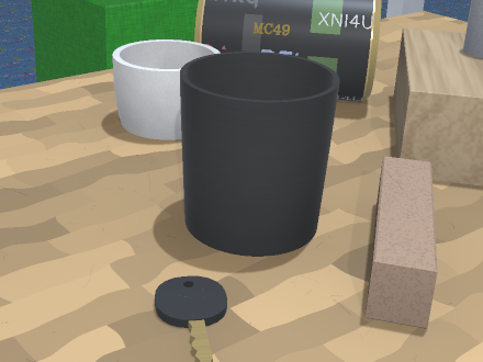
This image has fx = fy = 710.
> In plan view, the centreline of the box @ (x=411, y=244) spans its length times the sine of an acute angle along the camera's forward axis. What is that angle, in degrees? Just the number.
77
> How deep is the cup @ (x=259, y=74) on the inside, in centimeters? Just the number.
7
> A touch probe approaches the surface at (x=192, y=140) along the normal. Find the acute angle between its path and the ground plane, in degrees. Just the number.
3
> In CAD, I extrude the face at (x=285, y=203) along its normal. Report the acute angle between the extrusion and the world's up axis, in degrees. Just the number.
87
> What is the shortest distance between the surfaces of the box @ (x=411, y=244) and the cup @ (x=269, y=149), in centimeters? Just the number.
2
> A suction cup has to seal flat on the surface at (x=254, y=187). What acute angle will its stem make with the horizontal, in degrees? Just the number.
3
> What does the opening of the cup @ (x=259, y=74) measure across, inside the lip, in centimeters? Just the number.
6
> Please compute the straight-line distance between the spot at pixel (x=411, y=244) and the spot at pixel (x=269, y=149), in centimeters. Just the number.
6
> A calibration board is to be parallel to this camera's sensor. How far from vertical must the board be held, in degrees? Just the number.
27
